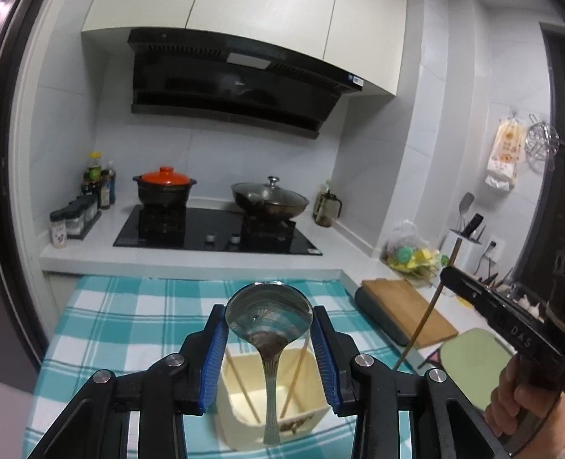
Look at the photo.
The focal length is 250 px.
**the checked tablecloth at (114,329) or the cream holder at (240,432) nearer to camera**
The cream holder

**the surface at (324,210) or the spoon at (268,325) nearer to camera**
The spoon at (268,325)

**the surface at (389,389) or the surface at (192,72) nearer to camera**
The surface at (389,389)

**the surface at (309,34) or the surface at (348,211) nearer to camera**
The surface at (309,34)

**Could you check if the surface at (404,132) is closer to the camera than 2100 millimetres? Yes or no?**
Yes

**For the log: distance between the spoon at (268,325) and the cream holder at (240,432) in mm? No need to be exact. Write numbers in words.**
Two hundred seventy millimetres

**the depth at the surface at (182,208) in mm? No need to be exact. Write numbers in words.**
Nine hundred five millimetres

